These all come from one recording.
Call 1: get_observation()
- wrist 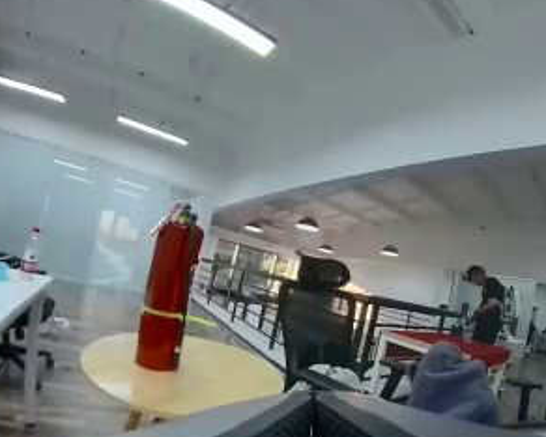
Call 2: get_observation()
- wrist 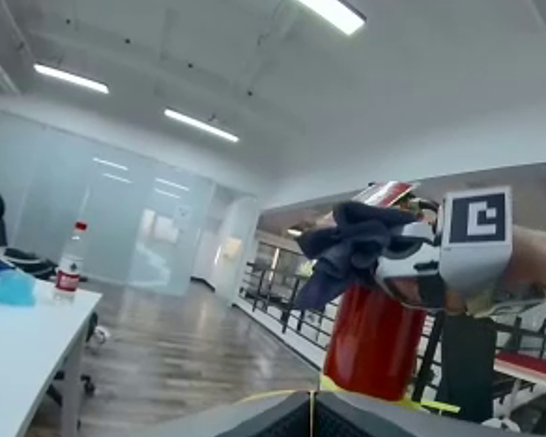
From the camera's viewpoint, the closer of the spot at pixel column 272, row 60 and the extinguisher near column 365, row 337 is the extinguisher near column 365, row 337.
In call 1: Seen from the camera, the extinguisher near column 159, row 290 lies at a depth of 0.74 m.
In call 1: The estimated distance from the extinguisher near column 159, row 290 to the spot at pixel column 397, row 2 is 3.09 m.
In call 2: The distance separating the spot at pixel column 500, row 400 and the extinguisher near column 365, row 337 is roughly 3.48 m.
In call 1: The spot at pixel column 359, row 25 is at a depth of 2.70 m.
